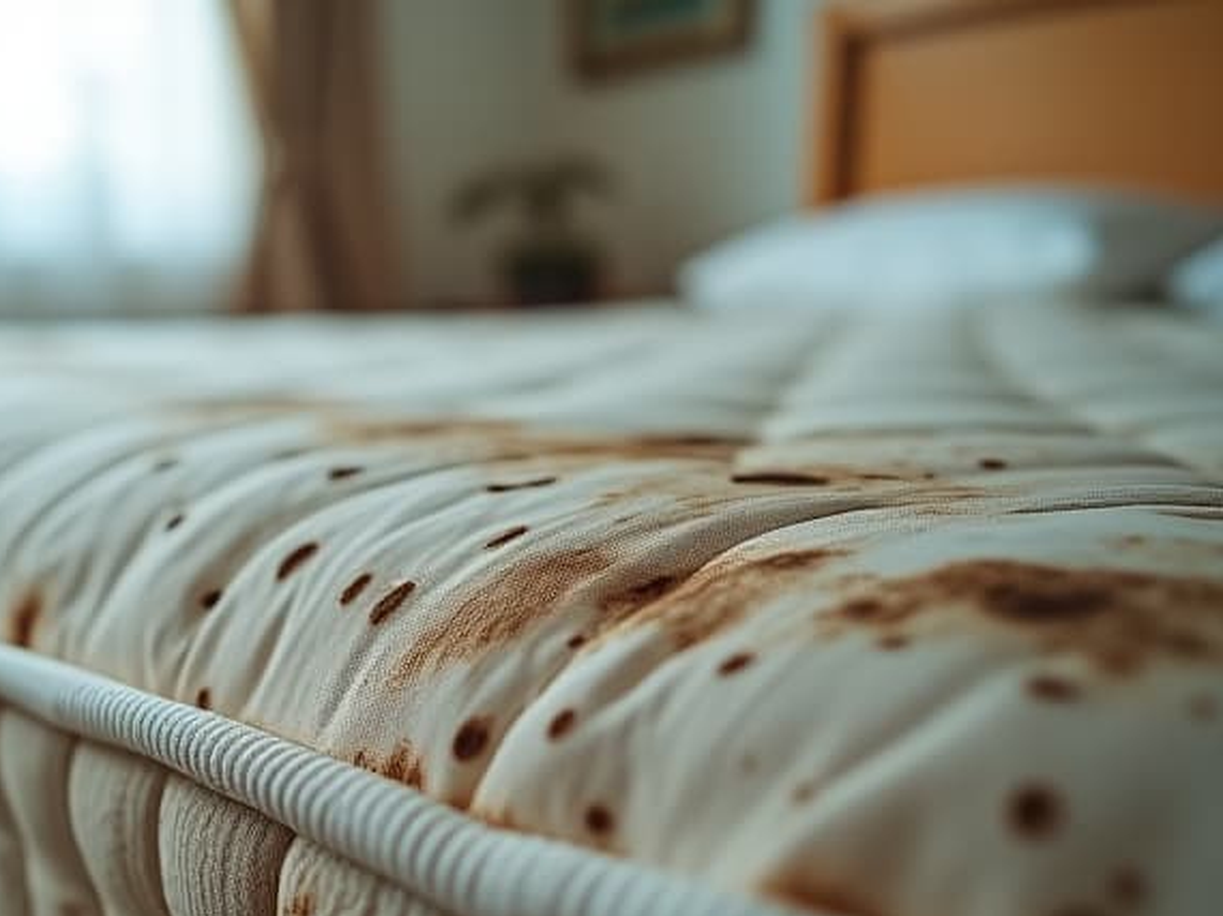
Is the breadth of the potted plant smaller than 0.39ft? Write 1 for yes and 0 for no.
0
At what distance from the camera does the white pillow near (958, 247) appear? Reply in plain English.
5.2ft from the camera.
